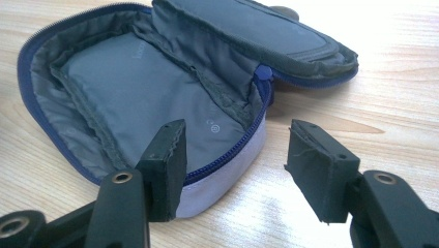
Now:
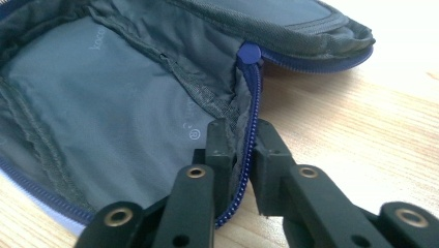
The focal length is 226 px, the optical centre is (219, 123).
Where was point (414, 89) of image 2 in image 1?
[284, 203]
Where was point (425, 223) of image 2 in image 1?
on the gripper
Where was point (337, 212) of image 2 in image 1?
on the gripper
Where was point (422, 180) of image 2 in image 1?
out of view
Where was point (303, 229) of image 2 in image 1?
on the gripper
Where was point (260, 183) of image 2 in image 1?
on the gripper
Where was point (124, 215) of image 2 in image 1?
on the gripper
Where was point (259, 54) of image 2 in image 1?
moved
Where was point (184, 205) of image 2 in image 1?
on the gripper
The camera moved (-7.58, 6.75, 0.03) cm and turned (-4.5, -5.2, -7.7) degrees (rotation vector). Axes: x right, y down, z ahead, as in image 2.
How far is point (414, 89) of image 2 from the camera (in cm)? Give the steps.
Same point in image 1: (284, 203)
Lens distortion: small
Without the rotation = (284, 203) rotated by (4.5, 5.2, 7.7) degrees = (294, 195)
Disparity in x = 294 − 414 = -120 px
Pixels from centre = 294 − 219 = 75 px
Depth = (focal length × move right − pixels from centre × move ahead) ÷ disparity = (226 × (-7.58) − 75 × 0.03) ÷ (-120) = (-1713.08 − 2.25) ÷ (-120) = -1715.33 ÷ (-120) = 14.3 cm
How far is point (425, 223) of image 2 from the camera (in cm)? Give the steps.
Same point in image 1: it moves with the camera, so can't triangulate
Estimated depth ≈ 5.2 cm
